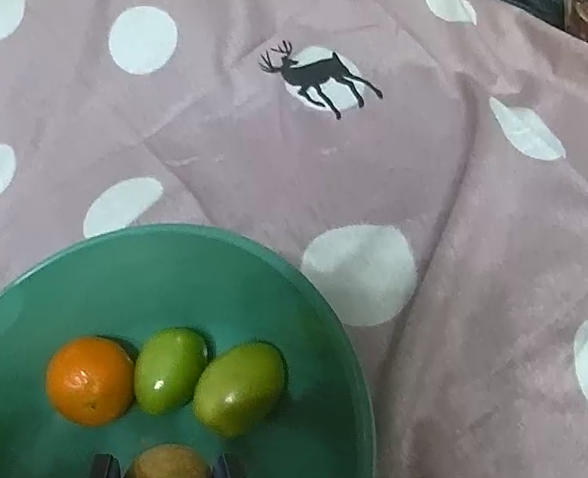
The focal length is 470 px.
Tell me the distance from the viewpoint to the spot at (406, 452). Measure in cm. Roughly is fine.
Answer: 18 centimetres.
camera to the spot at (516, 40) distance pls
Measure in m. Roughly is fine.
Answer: 0.39 metres.
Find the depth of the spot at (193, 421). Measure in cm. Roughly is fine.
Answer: 21 centimetres.
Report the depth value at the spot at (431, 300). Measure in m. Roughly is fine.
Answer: 0.23 metres.
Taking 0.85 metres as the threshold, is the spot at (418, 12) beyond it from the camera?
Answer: No.
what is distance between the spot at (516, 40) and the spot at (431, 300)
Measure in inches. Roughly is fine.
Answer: 12 inches.
